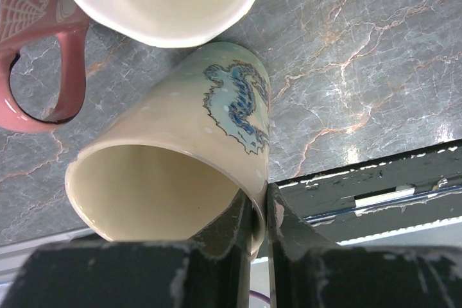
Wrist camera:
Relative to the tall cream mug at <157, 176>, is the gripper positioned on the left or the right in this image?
right

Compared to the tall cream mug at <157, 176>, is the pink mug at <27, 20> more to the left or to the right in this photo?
left

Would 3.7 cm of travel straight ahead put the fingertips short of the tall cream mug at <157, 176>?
no

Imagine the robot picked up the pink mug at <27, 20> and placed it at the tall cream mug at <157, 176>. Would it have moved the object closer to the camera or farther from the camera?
farther

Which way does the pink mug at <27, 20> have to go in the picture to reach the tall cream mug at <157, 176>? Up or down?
down

